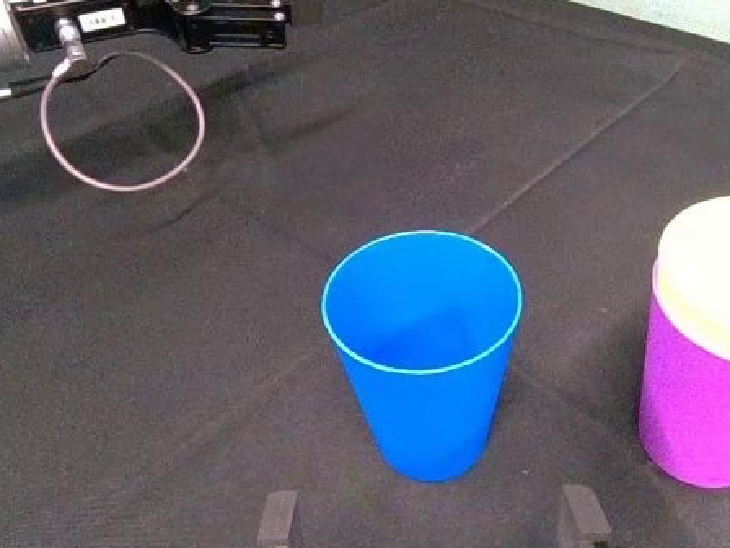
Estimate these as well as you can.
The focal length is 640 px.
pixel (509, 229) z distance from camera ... 34.8 centimeters
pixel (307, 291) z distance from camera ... 33.1 centimeters
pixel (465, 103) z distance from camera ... 44.8 centimeters
